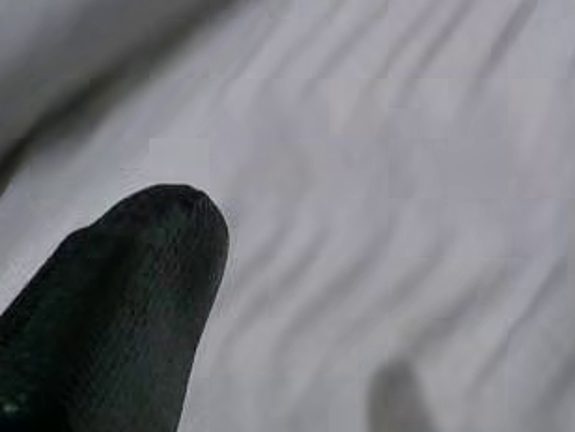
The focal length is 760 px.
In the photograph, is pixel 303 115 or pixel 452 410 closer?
pixel 452 410

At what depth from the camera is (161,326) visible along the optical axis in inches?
3.34

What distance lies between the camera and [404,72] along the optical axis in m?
0.186

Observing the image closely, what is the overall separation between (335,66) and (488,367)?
0.090 m

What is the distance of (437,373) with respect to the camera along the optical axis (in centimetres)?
15.8

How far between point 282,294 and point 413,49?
0.069 meters

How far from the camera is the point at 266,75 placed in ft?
0.694

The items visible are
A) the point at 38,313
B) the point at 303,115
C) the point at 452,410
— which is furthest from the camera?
the point at 303,115

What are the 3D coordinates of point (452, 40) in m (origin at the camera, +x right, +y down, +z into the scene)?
(0.041, -0.044, 0.181)

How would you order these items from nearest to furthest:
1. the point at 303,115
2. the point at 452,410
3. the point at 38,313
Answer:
the point at 38,313 → the point at 452,410 → the point at 303,115

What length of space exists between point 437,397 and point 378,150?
60 millimetres

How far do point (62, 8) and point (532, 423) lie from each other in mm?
163

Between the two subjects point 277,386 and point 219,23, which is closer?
point 277,386

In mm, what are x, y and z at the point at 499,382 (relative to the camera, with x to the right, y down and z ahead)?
(43, 33, 150)

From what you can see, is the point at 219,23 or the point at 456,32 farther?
the point at 219,23

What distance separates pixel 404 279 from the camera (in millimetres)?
168

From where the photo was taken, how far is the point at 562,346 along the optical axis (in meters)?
0.144

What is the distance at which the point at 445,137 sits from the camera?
6.82 inches

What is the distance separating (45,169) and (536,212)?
0.158m

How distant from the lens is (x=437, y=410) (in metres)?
0.156

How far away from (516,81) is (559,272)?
4.7 cm

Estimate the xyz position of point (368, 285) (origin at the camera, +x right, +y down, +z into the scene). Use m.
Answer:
(0.019, 0.016, 0.173)

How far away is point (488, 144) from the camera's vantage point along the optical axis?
0.166 metres
